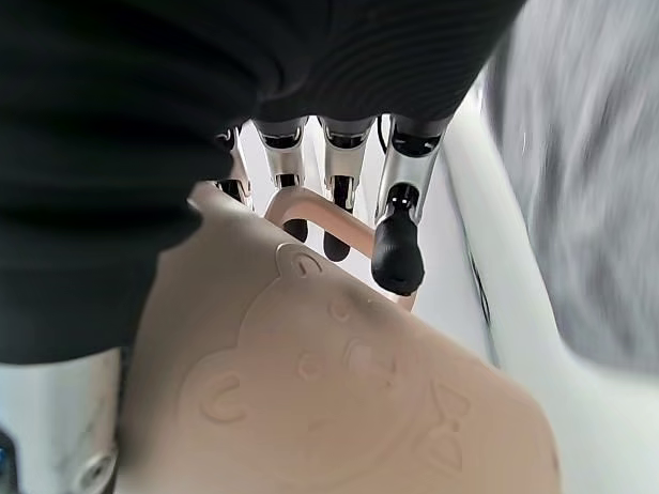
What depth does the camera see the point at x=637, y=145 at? 14.7 cm
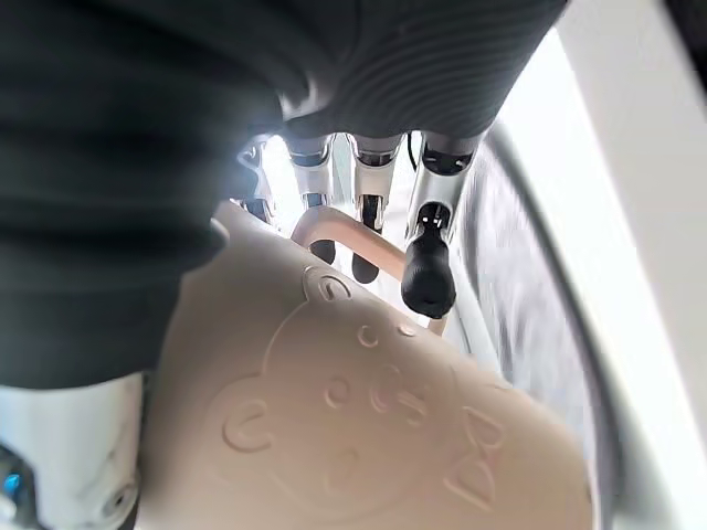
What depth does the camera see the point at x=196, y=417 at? 7.2 cm
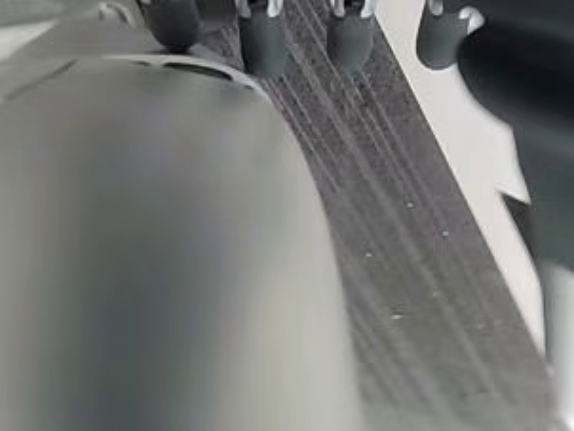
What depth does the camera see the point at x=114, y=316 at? 12.9 cm
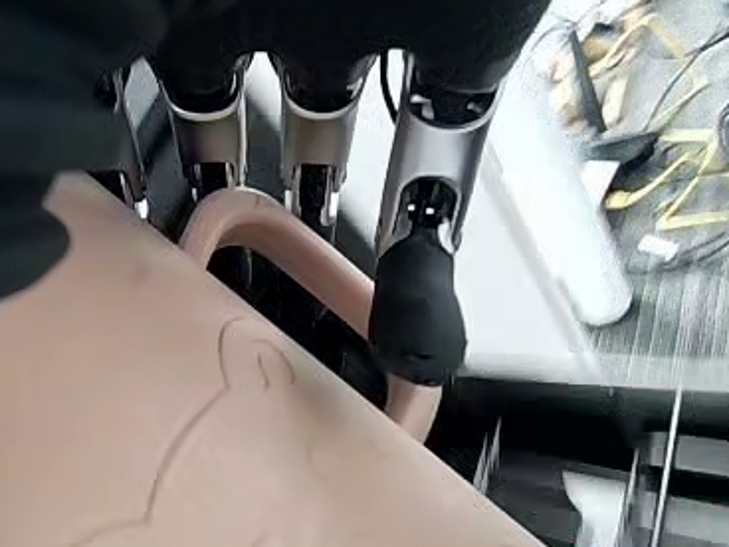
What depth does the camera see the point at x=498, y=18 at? 8.4 cm
